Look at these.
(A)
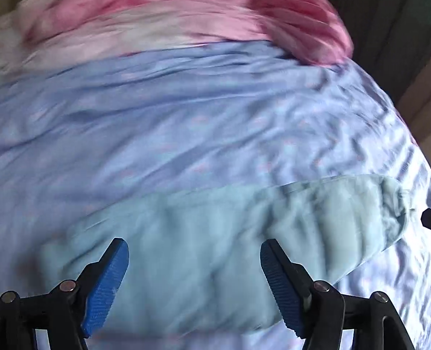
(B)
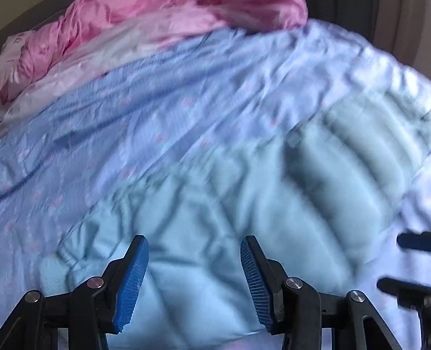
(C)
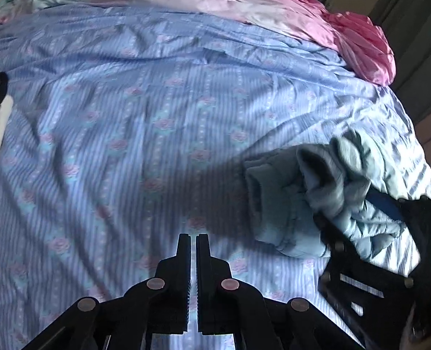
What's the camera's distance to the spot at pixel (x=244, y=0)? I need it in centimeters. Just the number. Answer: 44.6
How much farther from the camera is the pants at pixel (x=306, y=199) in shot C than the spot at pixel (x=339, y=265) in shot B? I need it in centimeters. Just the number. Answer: 6.4
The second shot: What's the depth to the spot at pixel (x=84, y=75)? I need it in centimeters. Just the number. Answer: 39.4
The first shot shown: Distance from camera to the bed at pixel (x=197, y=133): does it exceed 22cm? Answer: yep
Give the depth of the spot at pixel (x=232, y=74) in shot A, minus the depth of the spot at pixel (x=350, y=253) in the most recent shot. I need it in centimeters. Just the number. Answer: 27.0
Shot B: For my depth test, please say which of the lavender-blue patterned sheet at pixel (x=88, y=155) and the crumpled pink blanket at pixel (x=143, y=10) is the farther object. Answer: crumpled pink blanket
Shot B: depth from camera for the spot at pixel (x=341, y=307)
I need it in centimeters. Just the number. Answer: 6.3
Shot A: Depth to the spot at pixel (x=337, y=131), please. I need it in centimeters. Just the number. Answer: 40.2
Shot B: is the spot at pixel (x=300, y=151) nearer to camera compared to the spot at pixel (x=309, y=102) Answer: yep
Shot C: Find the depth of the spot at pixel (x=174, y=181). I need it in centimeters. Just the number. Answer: 25.5
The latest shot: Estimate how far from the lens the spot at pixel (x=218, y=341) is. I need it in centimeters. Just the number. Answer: 19.4
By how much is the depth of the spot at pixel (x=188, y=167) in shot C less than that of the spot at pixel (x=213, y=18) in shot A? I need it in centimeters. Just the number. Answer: 17.2
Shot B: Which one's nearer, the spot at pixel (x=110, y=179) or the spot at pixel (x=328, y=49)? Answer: spot at pixel (x=110, y=179)
